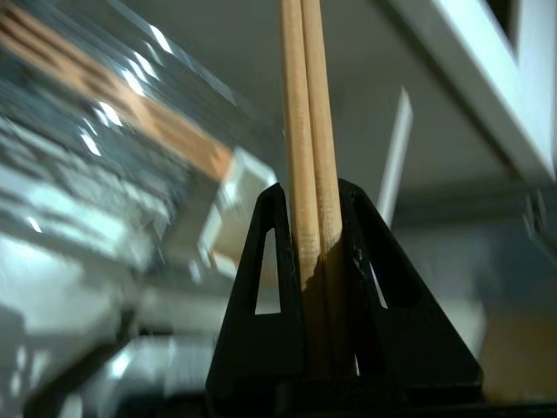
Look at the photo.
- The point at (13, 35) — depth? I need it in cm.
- approx. 41.4cm
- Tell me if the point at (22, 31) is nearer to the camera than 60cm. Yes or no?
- yes
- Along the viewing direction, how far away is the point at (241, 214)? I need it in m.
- approx. 0.544m
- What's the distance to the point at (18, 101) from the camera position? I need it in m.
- approx. 0.448m
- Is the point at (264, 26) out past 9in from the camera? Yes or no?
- yes
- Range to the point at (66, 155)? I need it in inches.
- approx. 19.2in
